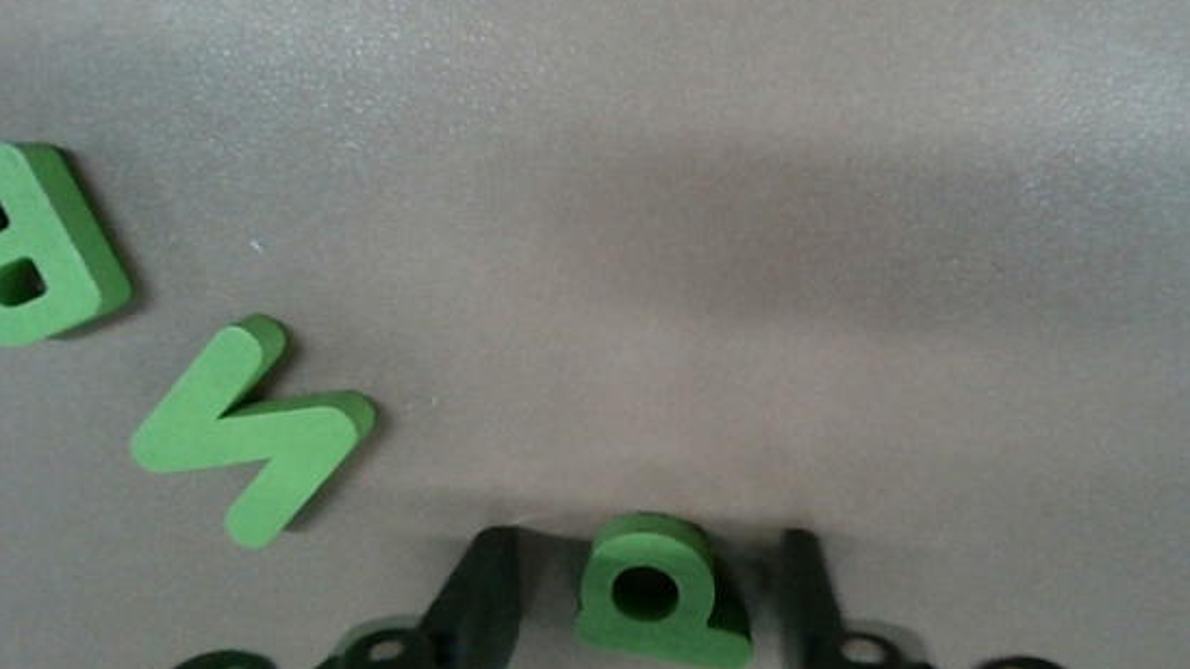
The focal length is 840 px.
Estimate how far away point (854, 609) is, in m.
0.16
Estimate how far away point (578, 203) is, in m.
0.14
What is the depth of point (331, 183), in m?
0.14
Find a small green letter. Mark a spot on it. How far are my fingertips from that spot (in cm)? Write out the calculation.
Where the fingertips would meet: pixel (646, 607), depth ≈ 16.4 cm
Small green letter: pixel (64, 279), depth ≈ 13.8 cm
Ahead = object depth − fingertip depth = 13.8 − 16.4 = -2.6 cm
Right of the fingertips ≈ -9.5 cm
Down from the fingertips ≈ -6.4 cm
Straight-line distance = √(ahead² + right² + down²) = √((-2.6)² + (-9.5)² + (-6.4)²) = 11.7 cm
